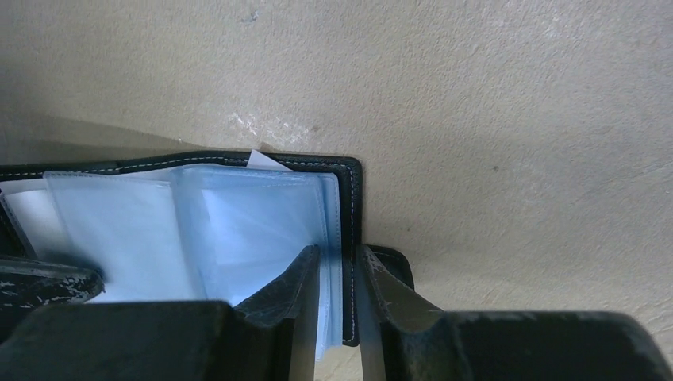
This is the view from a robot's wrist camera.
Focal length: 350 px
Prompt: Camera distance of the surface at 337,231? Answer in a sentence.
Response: In this image, the depth of the surface at 337,231 is roughly 14.7 centimeters.

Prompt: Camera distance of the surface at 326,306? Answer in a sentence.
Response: In this image, the depth of the surface at 326,306 is roughly 16.0 centimeters.

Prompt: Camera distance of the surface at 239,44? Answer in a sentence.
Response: In this image, the depth of the surface at 239,44 is roughly 12.3 centimeters.

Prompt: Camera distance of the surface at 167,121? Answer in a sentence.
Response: In this image, the depth of the surface at 167,121 is roughly 14.3 centimeters.

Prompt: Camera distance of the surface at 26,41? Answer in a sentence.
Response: In this image, the depth of the surface at 26,41 is roughly 13.9 centimeters.

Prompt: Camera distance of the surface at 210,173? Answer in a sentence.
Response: In this image, the depth of the surface at 210,173 is roughly 14.2 centimeters.

